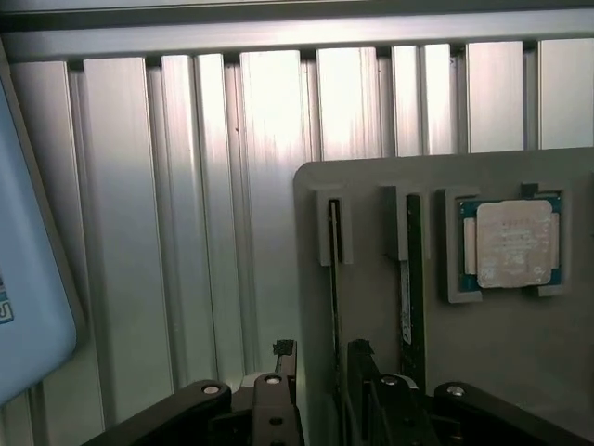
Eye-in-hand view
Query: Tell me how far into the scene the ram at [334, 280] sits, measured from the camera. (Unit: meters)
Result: about 0.179 meters
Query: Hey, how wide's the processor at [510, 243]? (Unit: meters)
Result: about 0.050 meters
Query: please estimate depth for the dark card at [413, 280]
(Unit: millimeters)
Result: about 172 millimeters
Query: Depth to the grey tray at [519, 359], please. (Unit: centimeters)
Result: about 19.9 centimeters
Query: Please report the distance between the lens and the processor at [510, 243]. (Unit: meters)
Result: about 0.179 meters
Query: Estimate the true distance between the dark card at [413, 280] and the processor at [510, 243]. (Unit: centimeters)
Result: about 5.4 centimeters
